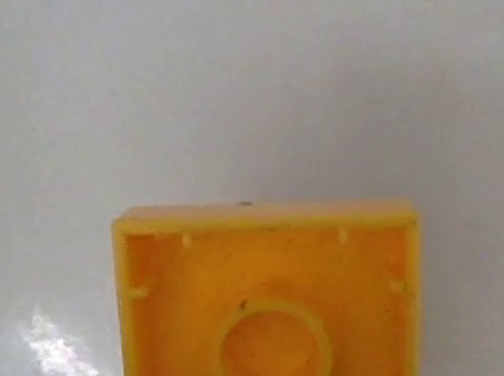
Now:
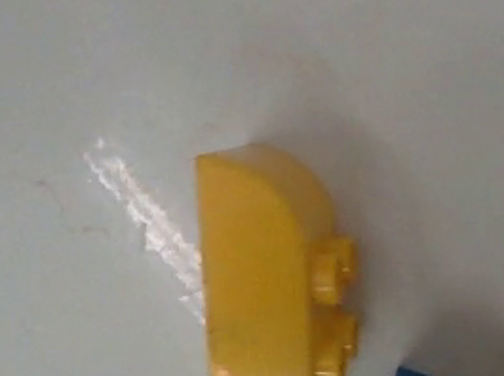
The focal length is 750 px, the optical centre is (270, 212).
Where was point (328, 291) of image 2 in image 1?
out of view
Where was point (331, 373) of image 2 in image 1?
out of view
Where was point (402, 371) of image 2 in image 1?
out of view
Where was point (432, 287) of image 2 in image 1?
out of view
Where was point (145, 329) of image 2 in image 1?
out of view
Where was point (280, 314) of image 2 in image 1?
out of view
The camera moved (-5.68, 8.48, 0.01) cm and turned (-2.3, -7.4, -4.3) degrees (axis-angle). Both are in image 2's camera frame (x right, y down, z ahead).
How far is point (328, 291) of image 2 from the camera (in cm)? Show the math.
Match in image 1: out of view, so can't triangulate
Depth by eye ~ 13.1 cm
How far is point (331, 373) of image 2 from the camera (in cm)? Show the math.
Match in image 1: out of view, so can't triangulate
Depth by eye ~ 13.3 cm
